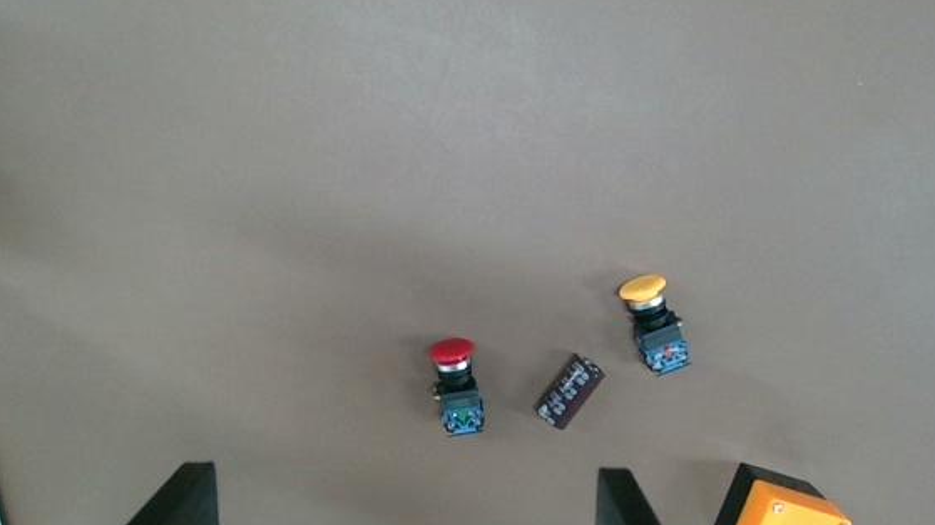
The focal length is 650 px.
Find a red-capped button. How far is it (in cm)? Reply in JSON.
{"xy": [454, 350], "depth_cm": 54.8}
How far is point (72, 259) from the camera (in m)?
0.56
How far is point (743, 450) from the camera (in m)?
0.58
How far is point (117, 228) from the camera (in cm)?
55.9
